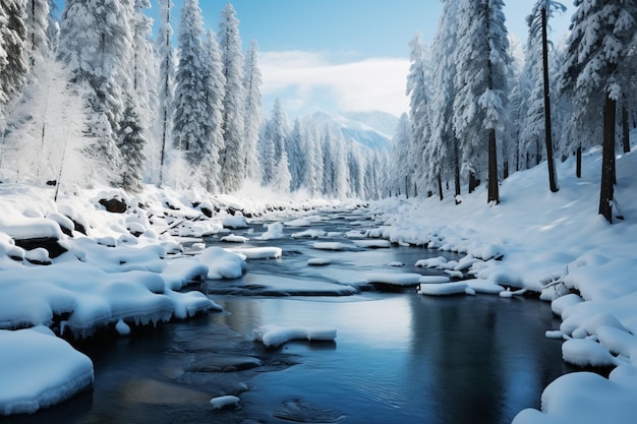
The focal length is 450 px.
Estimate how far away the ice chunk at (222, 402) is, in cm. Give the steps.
Edge pixels: (210, 404), (240, 399)
Real span ≈ 38.2 cm
Span in the image = √((240 − 210)² + (404 − 399)²) = 30 px
Distance = focal length × real span / span in the image = 450 × 38.2 / 30 = 573.0 cm
